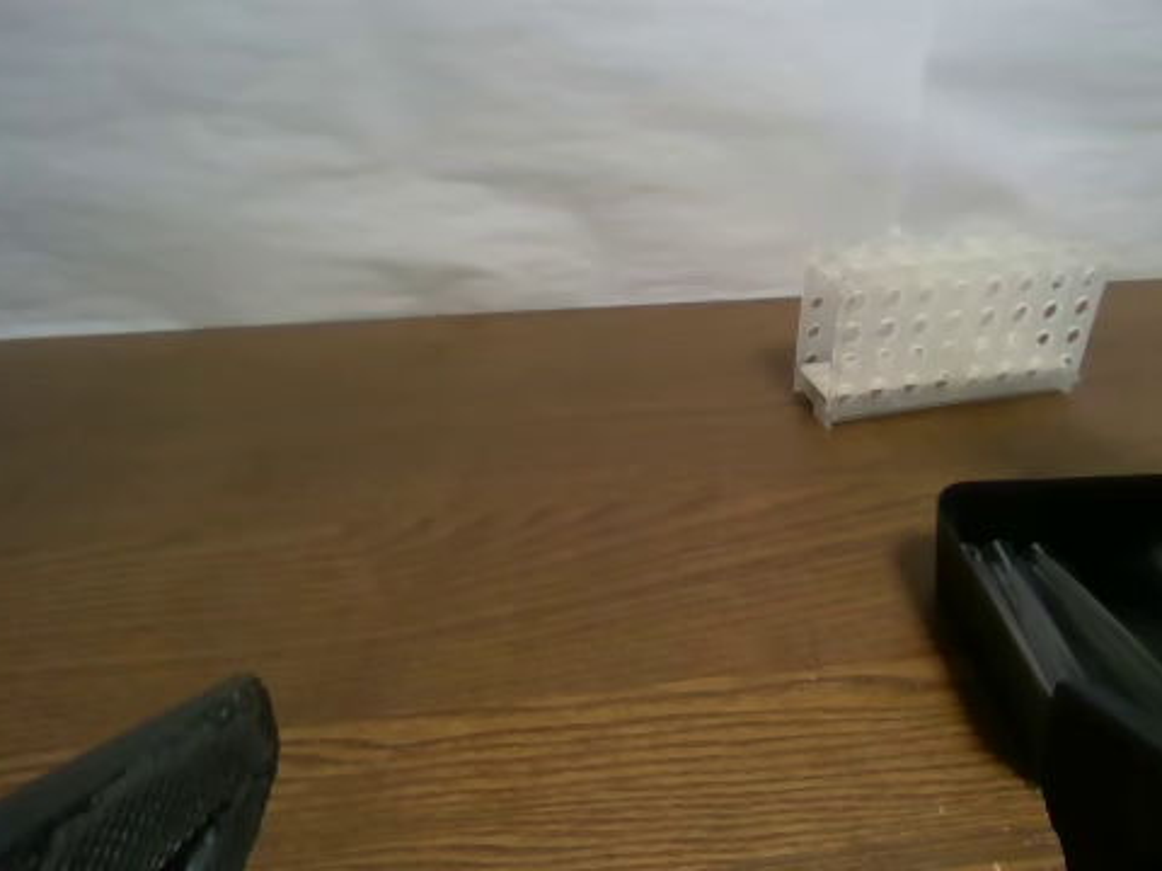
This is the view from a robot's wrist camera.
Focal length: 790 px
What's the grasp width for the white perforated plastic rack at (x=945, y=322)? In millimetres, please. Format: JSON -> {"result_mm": 98}
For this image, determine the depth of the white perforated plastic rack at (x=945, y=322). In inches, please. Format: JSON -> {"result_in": 18.2}
